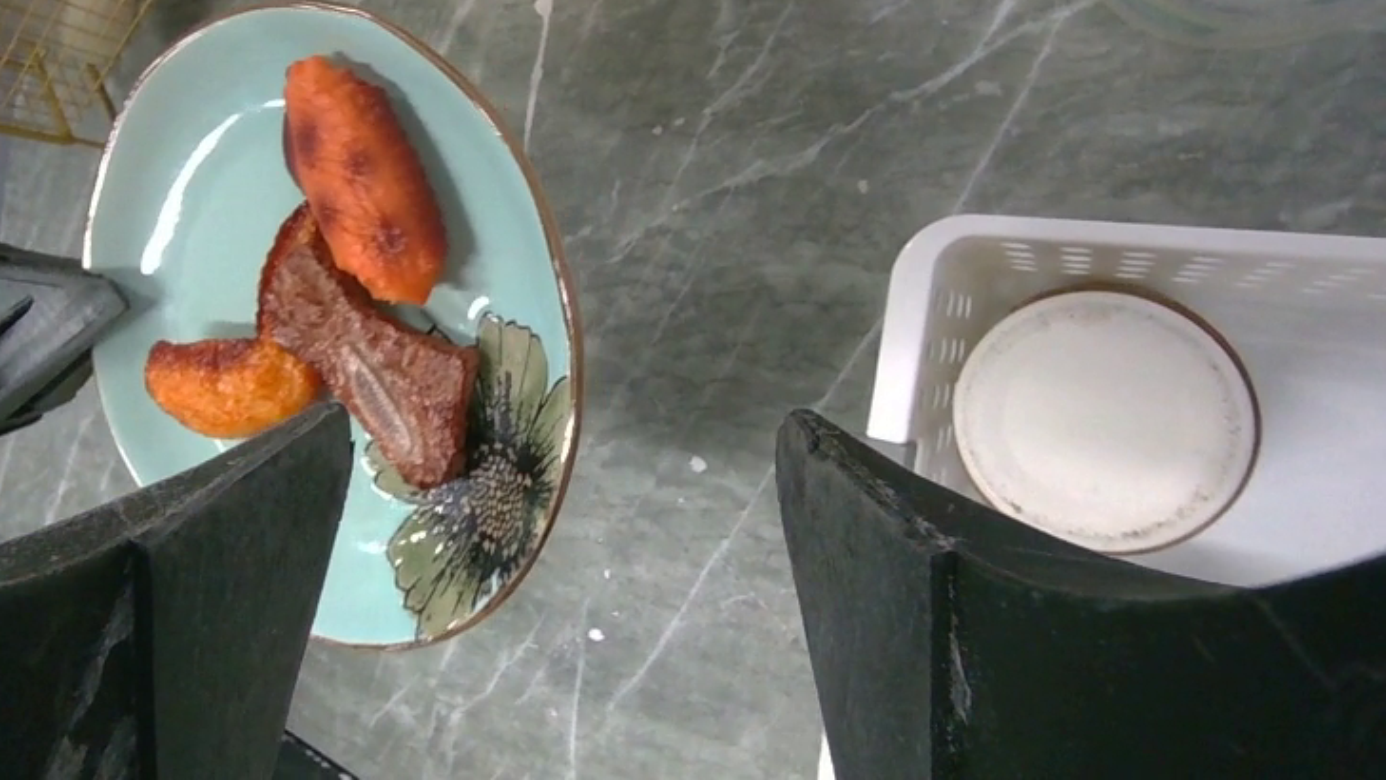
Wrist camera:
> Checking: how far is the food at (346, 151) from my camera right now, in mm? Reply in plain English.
The estimated depth of the food at (346, 151) from the camera is 219 millimeters.
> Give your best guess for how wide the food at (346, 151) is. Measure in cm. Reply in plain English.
In reality, the food at (346, 151) is 3 centimeters wide.
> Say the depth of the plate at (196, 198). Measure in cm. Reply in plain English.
The distance from the camera to the plate at (196, 198) is 28 centimeters.
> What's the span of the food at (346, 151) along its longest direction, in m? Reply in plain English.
The object referred to as the food at (346, 151) is roughly 0.07 meters long.
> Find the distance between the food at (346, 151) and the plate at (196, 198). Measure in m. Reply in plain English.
The food at (346, 151) and the plate at (196, 198) sit about 0.09 meters from each other.
